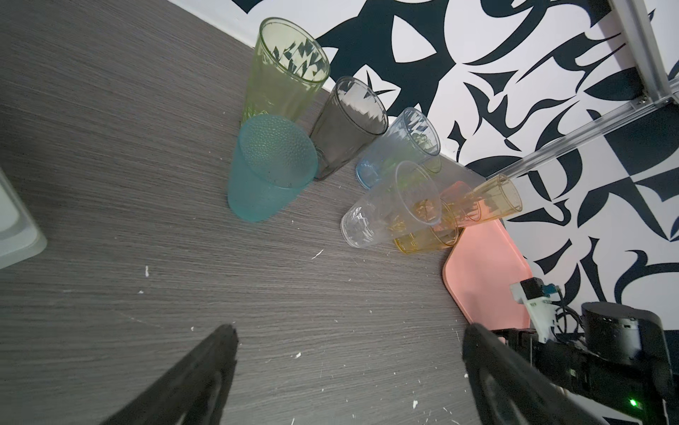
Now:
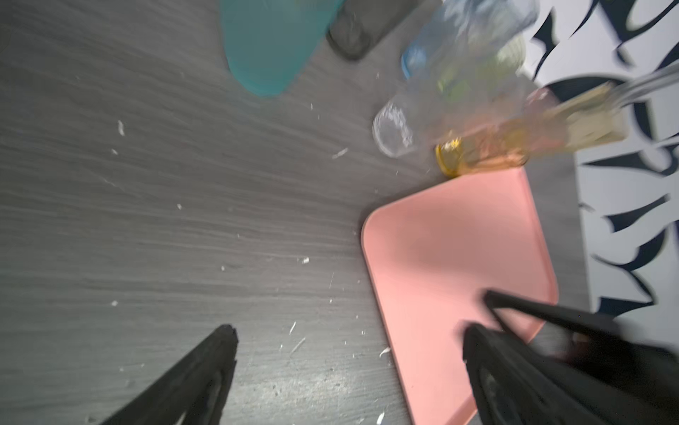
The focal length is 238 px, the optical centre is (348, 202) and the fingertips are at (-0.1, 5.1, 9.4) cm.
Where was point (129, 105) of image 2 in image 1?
[153, 251]
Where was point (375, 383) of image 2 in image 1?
out of view
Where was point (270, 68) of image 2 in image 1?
[265, 210]
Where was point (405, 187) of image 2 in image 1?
[372, 271]
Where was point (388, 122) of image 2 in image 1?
[352, 222]
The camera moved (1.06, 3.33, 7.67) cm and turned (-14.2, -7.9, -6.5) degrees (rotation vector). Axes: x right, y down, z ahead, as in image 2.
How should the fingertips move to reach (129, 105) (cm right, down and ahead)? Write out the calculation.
In image 1: (153, 251)
Lens distortion: small
Corrected for the turn = (153, 251) rotated by (14.2, 7.9, 6.5) degrees = (203, 171)
Parallax in x = 203 - 129 = 74 px
Pixels from centre = 203 - 348 = -145 px
Depth = (focal length * move right - pixels from centre * move ahead) / parallax = (238 * 1.06 - (-145) * 7.67) / 74 = (252.28 - (-1112.15)) / 74 = 1364.43 / 74 = 18.4 cm
Right of the camera ~ -17.0 cm
Down from the camera ~ -7.1 cm
From the fingertips = (right, down, depth) - fingertips = (-17.0, -7.1, 18.4) - (-0.1, 5.1, 9.4) = (-16.9, -12.2, 9.0) cm
Between the fingers? no
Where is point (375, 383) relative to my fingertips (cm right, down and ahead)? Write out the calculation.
In image 1: out of view, so can't triangulate
Estimated depth ~ 25.4 cm
Right of the camera ~ 2.9 cm
Down from the camera ~ 18.1 cm
From the fingertips = (right, down, depth) - fingertips = (2.9, 18.1, 25.4) - (-0.1, 5.1, 9.4) = (3.0, 13.0, 16.0) cm
Between the fingers? no
